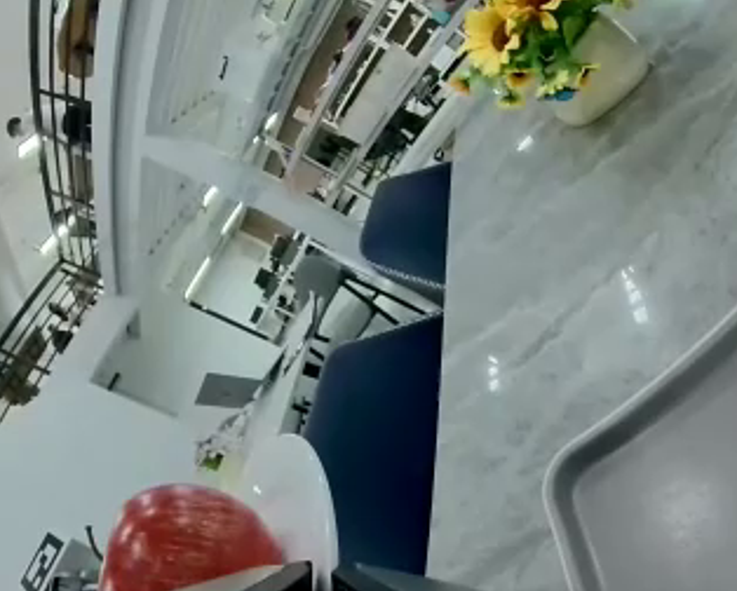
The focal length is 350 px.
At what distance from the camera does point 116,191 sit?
9.239 ft

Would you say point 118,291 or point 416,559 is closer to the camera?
point 416,559

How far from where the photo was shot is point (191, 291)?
4.691 m

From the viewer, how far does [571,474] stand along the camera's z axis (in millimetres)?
171

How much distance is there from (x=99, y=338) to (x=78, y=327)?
0.325 metres

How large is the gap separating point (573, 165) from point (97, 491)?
99.97 inches

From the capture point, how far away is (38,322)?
122.99 inches

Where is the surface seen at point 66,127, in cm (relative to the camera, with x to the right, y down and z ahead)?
(-265.2, -173.7, 259.9)

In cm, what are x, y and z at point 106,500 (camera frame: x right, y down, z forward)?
(-158.5, 116.9, 154.0)

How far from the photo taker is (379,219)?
70.5 cm

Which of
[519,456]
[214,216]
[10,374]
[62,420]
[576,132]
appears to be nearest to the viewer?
[519,456]

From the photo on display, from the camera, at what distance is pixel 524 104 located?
0.536 meters

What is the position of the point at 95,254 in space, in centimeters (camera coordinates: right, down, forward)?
(-317.8, -65.6, 357.5)

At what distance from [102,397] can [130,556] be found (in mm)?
2645

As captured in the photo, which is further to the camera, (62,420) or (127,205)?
(127,205)

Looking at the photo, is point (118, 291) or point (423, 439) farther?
point (118, 291)

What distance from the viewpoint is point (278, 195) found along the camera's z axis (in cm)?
284.3

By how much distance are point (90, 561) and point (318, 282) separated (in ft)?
5.182

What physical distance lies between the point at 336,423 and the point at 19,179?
16.133 feet

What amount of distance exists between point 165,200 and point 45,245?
165.9cm

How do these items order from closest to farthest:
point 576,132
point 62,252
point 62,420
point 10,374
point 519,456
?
point 519,456
point 576,132
point 62,420
point 10,374
point 62,252

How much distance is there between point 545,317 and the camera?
0.290m

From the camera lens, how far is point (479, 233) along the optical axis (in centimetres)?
46.8
